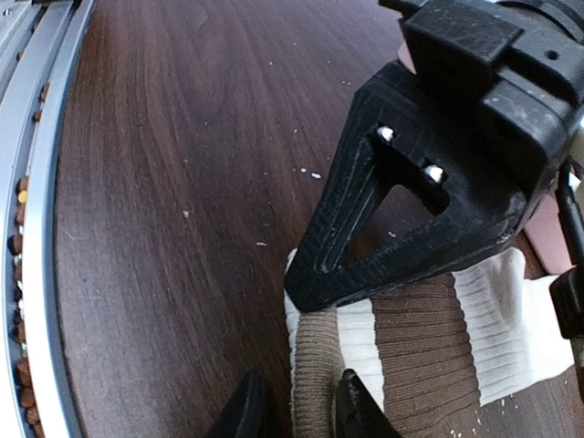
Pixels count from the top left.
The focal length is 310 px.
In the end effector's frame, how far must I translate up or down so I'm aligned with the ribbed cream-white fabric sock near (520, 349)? Move the gripper 4.1 centimetres down.
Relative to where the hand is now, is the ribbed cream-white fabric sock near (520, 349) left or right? Right.
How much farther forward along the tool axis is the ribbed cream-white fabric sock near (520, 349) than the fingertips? Around 3.4 centimetres to go.
